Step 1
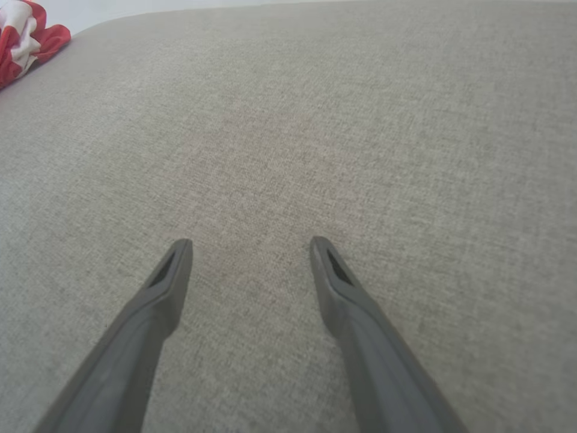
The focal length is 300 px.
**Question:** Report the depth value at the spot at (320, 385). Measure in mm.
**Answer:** 77

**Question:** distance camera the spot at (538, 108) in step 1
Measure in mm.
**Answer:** 125

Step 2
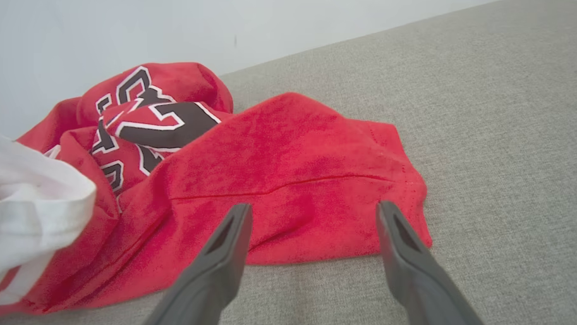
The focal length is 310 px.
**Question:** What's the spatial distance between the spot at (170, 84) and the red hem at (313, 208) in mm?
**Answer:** 146

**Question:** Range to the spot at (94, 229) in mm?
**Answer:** 183

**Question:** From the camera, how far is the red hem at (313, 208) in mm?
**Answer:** 177

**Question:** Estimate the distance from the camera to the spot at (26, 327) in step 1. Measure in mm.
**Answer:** 106

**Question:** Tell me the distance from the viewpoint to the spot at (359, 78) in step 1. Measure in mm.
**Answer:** 160

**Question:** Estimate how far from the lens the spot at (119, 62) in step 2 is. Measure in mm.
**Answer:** 640

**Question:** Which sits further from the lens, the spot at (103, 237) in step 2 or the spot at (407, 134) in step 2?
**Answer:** spot at (407, 134) in step 2

